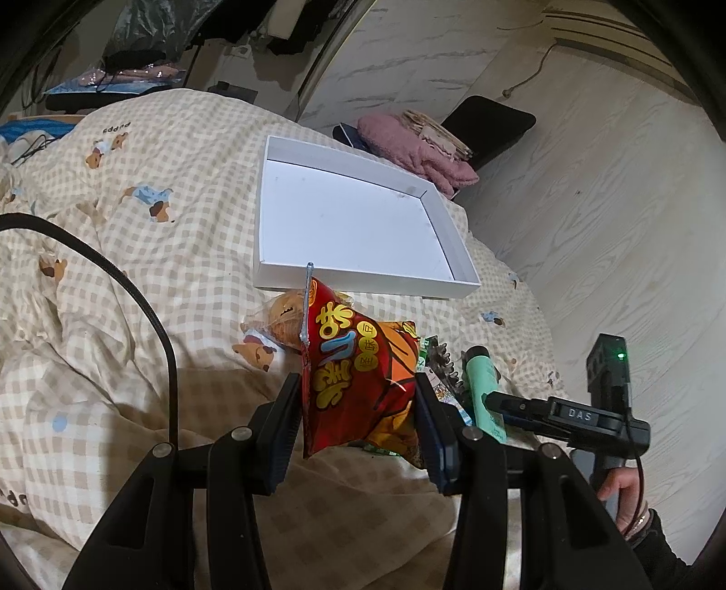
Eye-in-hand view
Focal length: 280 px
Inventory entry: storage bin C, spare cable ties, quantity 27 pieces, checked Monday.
1. Tell me the distance from the camera to the red snack bag at (359, 377). Roughly is fine.
Approximately 10 centimetres
2. What depth would a depth sensor at the camera report for pixel (481, 454)? Roughly is fine.
Approximately 6 centimetres
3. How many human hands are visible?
One hand is visible.
4. how far is the red snack bag at (359, 377) from the checked quilt at (136, 227) in real life
Roughly is fine.
Approximately 26 centimetres
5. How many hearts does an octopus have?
An octopus has three hearts.
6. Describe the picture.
A black gripper holds up a shiny snack packet over a bed with checked bedding, with an empty white box and other items beyond it.
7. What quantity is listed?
27 pieces
8. How far away does the checked quilt at (136, 227) sit from the point where this was shot? Roughly is fine.
Approximately 20 centimetres
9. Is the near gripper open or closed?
It is closed around an item, with its fingers kept apart by what it holds.
